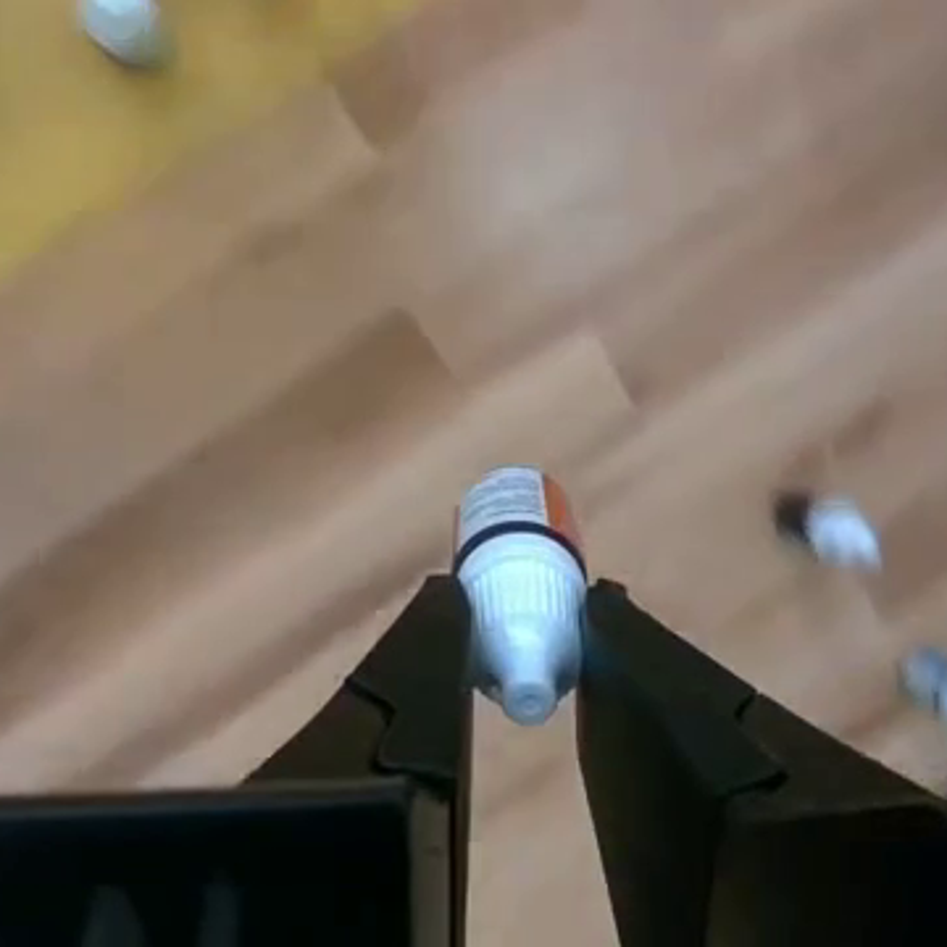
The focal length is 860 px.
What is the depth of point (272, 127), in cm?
26.6
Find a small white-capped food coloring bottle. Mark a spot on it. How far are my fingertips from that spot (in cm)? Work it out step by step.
Where the fingertips would meet: at (546, 630), depth ≈ 11.0 cm
Small white-capped food coloring bottle: at (516, 585), depth ≈ 10.0 cm
Ahead = object depth - fingertip depth = 10.0 - 11.0 = -1.0 cm
Right of the fingertips ≈ -0.4 cm
Down from the fingertips ≈ -0.7 cm
Total distance = √(ahead² + right² + down²) = √((-1.0)² + (-0.4)² + (-0.7)²) = 1.3 cm
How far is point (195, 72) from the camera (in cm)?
25.7
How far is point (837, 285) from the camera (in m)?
0.32
